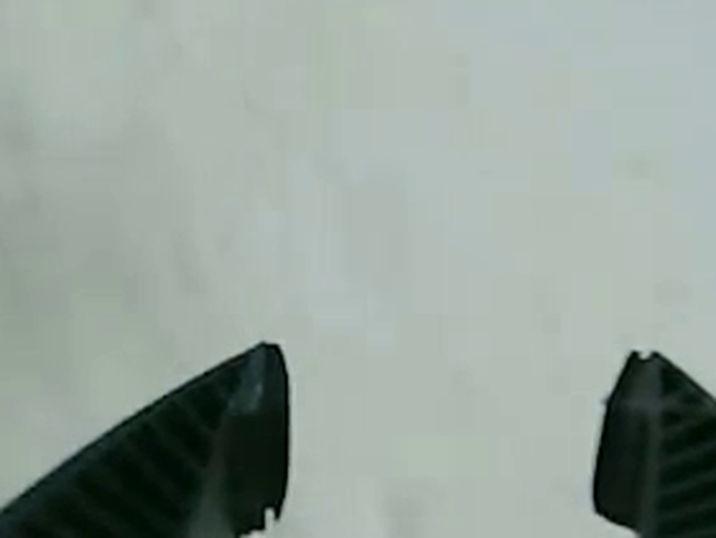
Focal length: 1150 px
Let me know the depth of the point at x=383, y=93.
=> The point at x=383, y=93 sits about 23.2 cm away.
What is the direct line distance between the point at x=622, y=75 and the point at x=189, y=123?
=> They're about 9.0 cm apart.
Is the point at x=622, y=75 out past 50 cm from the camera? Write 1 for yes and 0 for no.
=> 0
